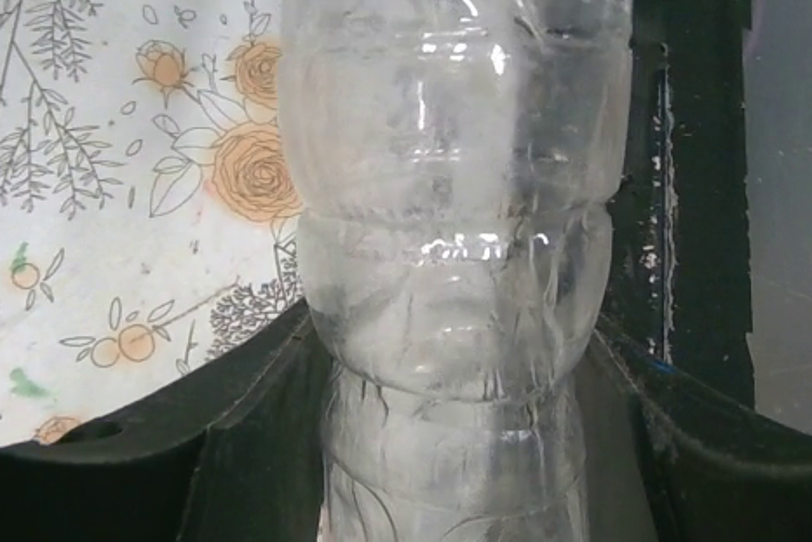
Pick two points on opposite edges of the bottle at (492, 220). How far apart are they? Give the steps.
Physical size ≈ 4.7 cm
Edge pixels: (302, 216), (609, 224)
Size in pixels = √((609 − 302)² + (224 − 216)²) = 307 px
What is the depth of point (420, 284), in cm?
9.5
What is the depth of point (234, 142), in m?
0.265
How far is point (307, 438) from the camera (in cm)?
11.9
